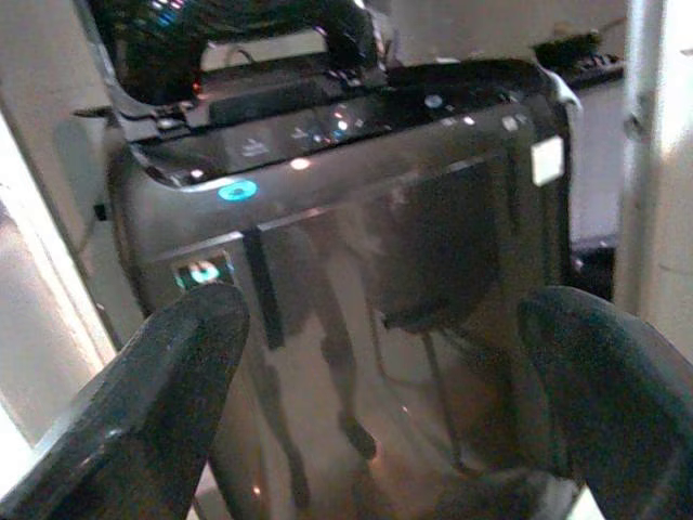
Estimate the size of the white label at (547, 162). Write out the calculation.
Actual size ≈ 5.0 cm
Edges: (547, 139), (547, 182)
Size in pixels = 182 - 139 = 43 px
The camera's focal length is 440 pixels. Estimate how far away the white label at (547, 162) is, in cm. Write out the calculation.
Distance = focal length * actual size / size in pixels = 440 * 5.0 / 43 = 51.2 cm
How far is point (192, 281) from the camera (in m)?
0.377
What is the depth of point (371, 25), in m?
0.653
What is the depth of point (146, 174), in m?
0.355
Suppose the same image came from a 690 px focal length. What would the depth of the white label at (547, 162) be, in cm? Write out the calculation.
Distance = focal length * actual size / size in pixels = 690 * 5.0 / 43 = 80.2 cm
